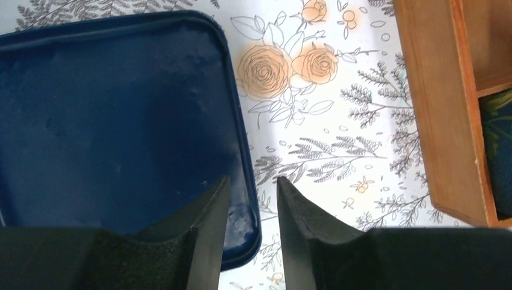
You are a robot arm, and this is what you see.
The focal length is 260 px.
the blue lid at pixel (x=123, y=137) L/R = left
